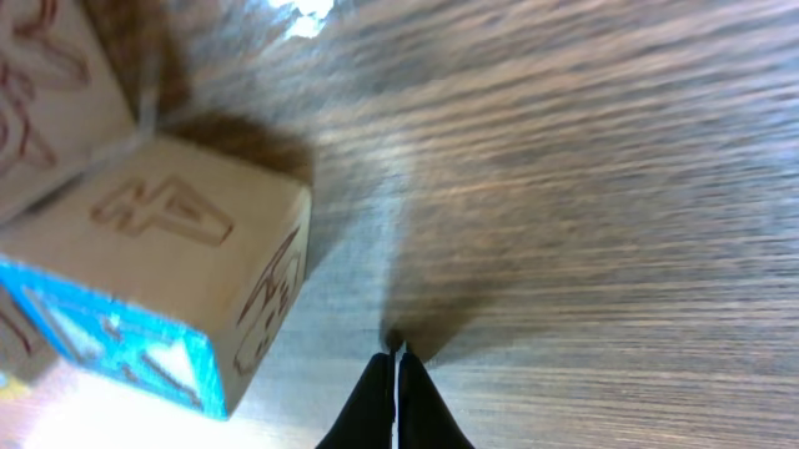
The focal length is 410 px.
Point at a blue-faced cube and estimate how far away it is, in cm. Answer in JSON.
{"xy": [154, 263], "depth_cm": 5.0}
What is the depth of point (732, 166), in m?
0.05
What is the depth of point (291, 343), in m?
0.11
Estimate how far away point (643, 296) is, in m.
0.07
